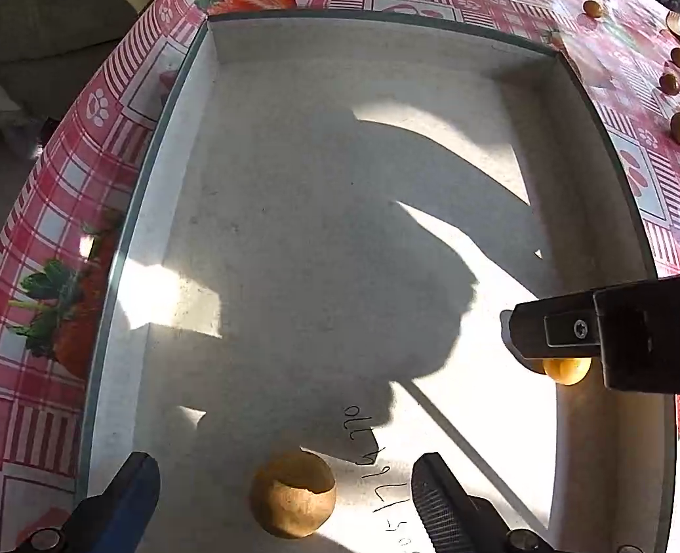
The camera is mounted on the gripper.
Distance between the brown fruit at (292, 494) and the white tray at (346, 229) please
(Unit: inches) 4.2in
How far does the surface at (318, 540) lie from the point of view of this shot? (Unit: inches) 4.7in
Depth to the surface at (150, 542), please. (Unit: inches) 4.5in
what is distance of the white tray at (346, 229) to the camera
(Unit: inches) 6.7in
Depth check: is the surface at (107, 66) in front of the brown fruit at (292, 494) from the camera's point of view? no
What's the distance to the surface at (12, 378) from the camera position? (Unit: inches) 4.6in
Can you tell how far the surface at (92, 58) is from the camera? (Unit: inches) 27.2in
